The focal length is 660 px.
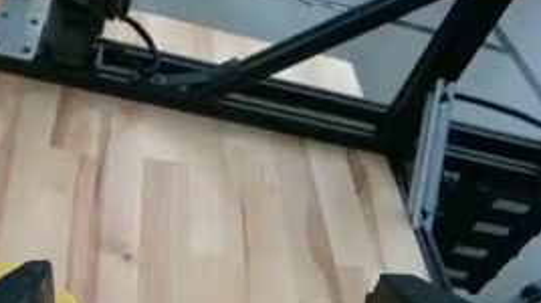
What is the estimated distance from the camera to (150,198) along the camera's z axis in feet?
1.856

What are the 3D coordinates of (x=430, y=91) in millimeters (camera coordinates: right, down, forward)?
(158, -59, 703)

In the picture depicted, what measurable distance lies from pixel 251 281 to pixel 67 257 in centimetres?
15.2

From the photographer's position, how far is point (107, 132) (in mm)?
611

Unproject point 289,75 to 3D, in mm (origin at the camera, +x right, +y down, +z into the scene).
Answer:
(19, -89, 796)

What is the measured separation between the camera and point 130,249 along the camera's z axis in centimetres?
51.5

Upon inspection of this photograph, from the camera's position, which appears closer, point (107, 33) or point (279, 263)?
point (279, 263)

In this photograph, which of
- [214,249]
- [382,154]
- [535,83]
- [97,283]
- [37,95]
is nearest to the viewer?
[97,283]

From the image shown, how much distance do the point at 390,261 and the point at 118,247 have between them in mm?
258

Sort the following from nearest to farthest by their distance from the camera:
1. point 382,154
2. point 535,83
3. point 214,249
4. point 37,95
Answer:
point 214,249, point 37,95, point 382,154, point 535,83

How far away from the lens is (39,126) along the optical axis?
579 millimetres

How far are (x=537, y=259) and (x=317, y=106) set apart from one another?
1.699 m

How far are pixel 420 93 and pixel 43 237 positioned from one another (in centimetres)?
41.2

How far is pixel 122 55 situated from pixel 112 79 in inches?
1.71

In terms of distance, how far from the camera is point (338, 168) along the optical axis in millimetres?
702

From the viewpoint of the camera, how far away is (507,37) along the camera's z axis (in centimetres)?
336.0

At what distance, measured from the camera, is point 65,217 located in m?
0.515

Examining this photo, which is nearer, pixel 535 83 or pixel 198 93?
pixel 198 93

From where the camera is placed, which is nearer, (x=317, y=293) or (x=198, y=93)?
(x=317, y=293)

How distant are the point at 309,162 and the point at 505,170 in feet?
0.793

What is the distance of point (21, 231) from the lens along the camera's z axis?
48.7cm

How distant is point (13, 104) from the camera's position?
0.589 meters

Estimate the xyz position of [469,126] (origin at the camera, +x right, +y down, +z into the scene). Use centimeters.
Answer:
(23.1, -2.9, 83.1)
